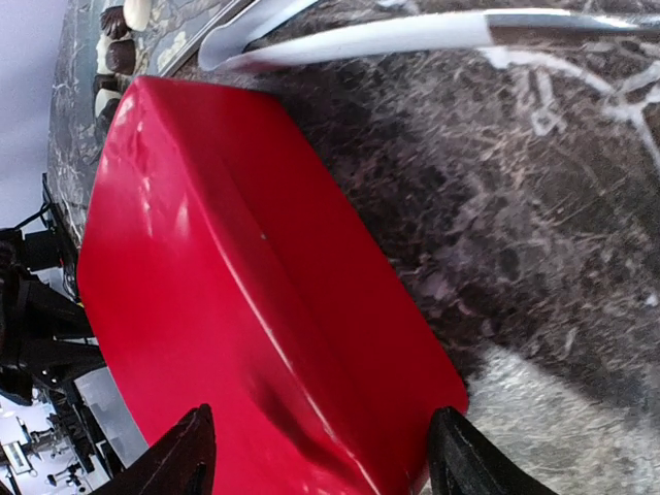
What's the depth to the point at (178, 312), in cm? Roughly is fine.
Around 11cm.

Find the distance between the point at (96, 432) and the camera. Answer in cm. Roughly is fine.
Around 67cm.

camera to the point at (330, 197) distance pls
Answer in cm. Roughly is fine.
It's 13cm away.

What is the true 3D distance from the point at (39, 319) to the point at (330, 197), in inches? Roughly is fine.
About 9in apart.

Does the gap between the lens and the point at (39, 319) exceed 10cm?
Yes.

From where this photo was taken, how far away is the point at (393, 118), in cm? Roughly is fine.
I'd estimate 12cm.

